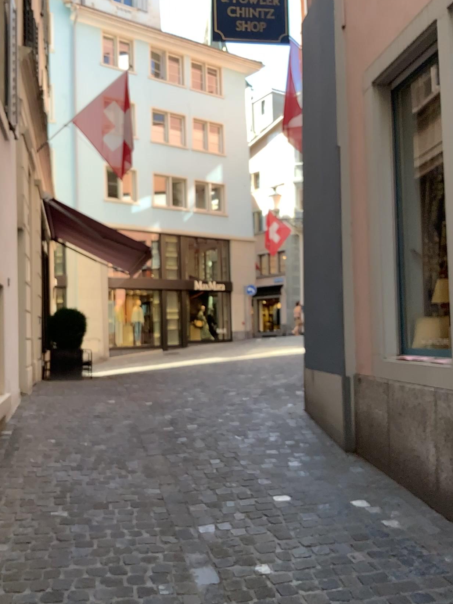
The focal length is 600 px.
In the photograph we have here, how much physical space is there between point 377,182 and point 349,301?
38.4 inches

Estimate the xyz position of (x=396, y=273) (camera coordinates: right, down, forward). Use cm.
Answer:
(123, -21, 433)

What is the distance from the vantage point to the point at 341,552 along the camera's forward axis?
9.81 feet

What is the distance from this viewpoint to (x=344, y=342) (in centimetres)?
492

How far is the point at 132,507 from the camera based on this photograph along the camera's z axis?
357 cm

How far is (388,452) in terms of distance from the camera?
4.14 metres

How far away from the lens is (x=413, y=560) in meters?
2.89

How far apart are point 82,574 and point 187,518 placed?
0.79 m

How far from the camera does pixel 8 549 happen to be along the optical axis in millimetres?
2983

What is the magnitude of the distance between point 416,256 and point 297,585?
2428mm

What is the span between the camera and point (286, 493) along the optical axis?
3.80 m

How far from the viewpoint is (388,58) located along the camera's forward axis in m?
4.08

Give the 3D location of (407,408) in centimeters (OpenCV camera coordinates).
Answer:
(118, 69, 388)

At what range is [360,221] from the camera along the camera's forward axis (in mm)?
4724

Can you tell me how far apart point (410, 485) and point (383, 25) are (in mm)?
3163

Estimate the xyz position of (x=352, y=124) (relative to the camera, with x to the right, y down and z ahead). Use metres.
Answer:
(1.04, -1.45, 4.91)
